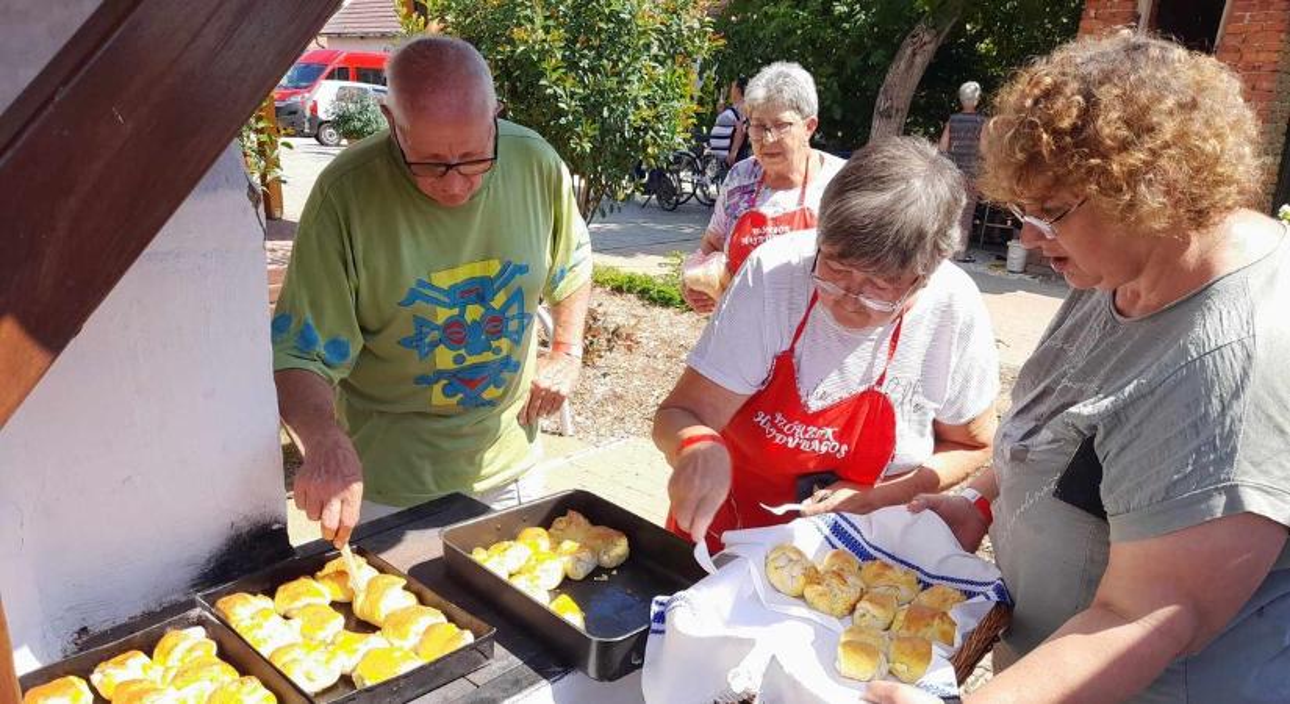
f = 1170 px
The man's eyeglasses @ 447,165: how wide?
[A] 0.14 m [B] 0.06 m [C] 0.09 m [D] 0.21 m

[A] 0.14 m

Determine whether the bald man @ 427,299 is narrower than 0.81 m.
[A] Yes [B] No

[A] Yes

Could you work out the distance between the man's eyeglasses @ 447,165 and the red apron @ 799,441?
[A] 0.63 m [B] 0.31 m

[A] 0.63 m

